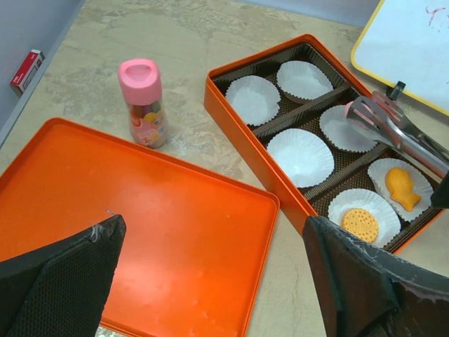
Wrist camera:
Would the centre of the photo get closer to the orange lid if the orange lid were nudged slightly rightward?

yes

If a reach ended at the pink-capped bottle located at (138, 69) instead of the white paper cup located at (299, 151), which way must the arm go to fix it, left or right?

right

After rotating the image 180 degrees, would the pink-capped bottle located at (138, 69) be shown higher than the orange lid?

no

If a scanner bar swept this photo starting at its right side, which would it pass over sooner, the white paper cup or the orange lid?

the white paper cup

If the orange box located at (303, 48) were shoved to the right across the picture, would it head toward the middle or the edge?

the edge

